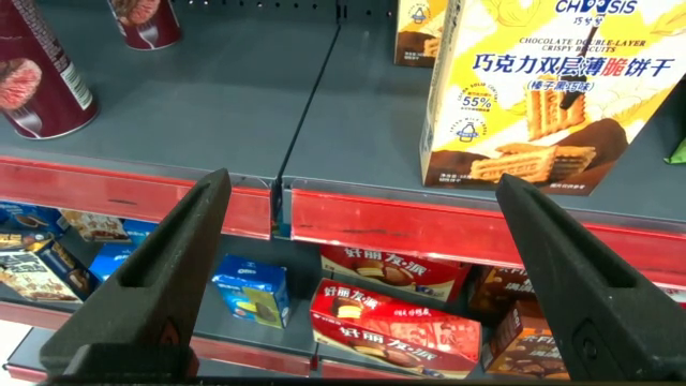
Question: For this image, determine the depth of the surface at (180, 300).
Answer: About 82 millimeters.

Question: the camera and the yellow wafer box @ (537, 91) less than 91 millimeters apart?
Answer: Nope.

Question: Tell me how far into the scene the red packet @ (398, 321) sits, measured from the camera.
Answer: About 506 millimeters.

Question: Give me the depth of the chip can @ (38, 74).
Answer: About 268 millimeters.

